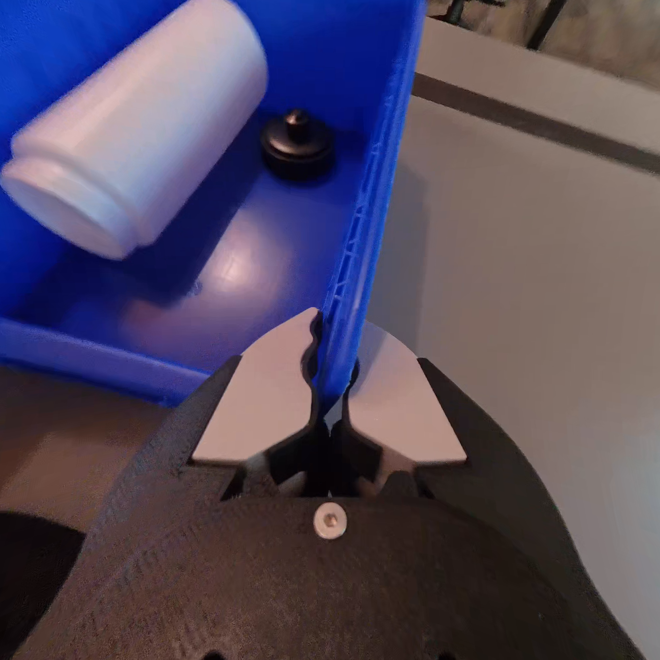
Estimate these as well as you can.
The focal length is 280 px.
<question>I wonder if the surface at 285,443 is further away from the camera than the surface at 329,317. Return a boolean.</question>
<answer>false</answer>
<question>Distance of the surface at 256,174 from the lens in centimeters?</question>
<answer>23.7 cm</answer>
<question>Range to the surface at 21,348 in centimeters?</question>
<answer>11.4 cm</answer>
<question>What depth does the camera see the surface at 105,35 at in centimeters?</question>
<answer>17.9 cm</answer>
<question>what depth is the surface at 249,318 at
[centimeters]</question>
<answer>18.6 cm</answer>
